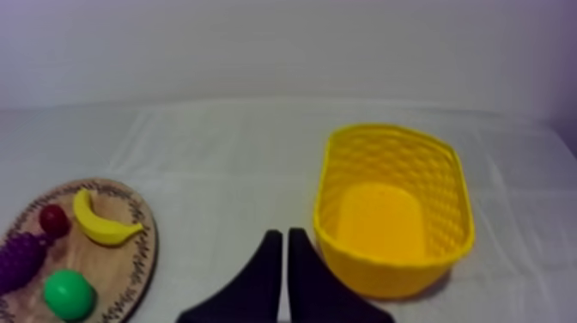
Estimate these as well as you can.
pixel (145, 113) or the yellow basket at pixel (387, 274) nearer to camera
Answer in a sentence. It's the yellow basket at pixel (387, 274).
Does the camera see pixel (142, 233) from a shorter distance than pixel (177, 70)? Yep
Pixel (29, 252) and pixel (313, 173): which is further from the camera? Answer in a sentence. Pixel (313, 173) lies farther out.
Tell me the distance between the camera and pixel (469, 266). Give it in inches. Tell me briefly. Somewhere near 16 inches.
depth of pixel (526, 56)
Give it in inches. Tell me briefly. Somewhere near 23 inches.
